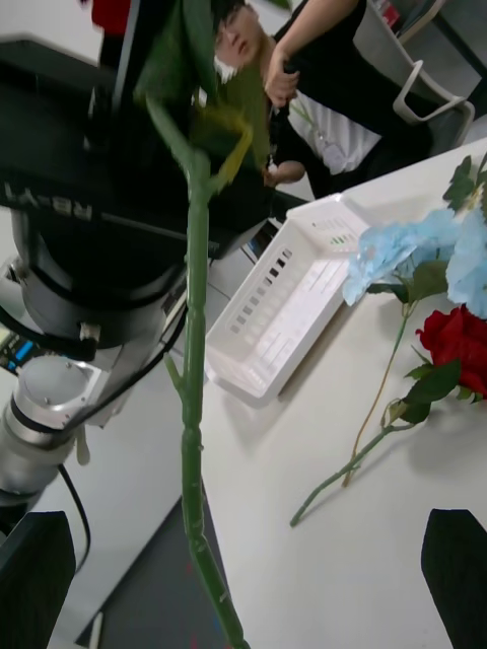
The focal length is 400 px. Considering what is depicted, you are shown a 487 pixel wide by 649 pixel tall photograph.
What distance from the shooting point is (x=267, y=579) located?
17.17 inches

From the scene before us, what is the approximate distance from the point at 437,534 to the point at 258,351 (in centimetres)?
75.6

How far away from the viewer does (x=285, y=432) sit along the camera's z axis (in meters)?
0.583

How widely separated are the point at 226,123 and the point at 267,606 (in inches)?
17.98

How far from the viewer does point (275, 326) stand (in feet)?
2.771

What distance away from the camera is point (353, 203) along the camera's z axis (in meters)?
0.629

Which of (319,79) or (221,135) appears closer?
(221,135)

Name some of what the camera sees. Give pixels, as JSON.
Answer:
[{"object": "dangling stem", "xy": [194, 406]}]

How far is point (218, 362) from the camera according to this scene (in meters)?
0.755

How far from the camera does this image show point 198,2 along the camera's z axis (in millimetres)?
116

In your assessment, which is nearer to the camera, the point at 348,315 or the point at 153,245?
the point at 153,245

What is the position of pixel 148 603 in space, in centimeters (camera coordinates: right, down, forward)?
(-50.8, 157.7, 223.4)

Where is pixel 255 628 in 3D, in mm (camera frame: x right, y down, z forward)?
(17, 313, 408)

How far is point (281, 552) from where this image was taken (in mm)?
443

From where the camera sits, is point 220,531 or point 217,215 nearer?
point 217,215

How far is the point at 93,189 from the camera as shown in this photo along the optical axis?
142mm

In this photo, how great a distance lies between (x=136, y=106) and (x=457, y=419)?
354 millimetres

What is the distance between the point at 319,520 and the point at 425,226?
13.11 inches
